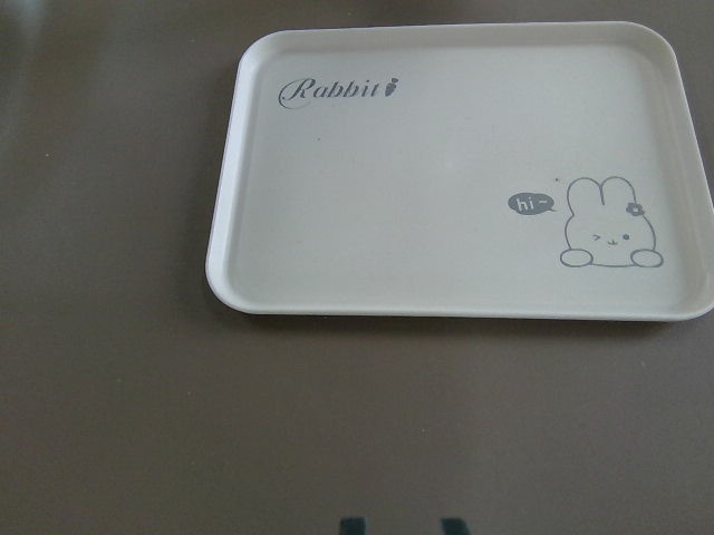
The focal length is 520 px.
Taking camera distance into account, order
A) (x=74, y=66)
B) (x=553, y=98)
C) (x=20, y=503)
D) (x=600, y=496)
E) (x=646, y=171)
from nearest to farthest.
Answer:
1. (x=600, y=496)
2. (x=20, y=503)
3. (x=646, y=171)
4. (x=553, y=98)
5. (x=74, y=66)

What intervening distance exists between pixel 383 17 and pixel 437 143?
0.12m

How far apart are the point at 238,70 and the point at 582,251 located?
0.27 meters

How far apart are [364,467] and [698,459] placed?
176 mm

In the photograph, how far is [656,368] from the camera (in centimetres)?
28.8

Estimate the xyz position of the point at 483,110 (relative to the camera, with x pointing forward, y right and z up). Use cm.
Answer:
(36.1, 8.7, 10.9)

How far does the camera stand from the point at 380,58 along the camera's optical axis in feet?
1.26

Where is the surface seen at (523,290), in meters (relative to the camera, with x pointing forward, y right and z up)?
(0.309, 0.099, -0.015)

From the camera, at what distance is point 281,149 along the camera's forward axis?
14.24 inches

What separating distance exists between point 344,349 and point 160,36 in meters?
0.30

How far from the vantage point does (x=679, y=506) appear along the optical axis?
10.29 inches

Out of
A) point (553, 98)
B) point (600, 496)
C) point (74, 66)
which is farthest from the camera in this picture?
point (74, 66)

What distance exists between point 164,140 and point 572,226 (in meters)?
0.29

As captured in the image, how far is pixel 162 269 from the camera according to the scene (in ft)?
1.10

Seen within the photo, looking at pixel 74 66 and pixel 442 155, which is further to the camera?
pixel 74 66

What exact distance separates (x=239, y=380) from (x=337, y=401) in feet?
0.20

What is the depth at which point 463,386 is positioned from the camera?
0.960ft

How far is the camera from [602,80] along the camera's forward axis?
0.36 metres

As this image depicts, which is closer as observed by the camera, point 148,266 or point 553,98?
point 148,266

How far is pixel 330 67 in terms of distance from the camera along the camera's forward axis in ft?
1.27

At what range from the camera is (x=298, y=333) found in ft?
1.02

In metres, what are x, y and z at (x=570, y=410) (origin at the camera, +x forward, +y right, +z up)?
(0.283, 0.116, -0.080)
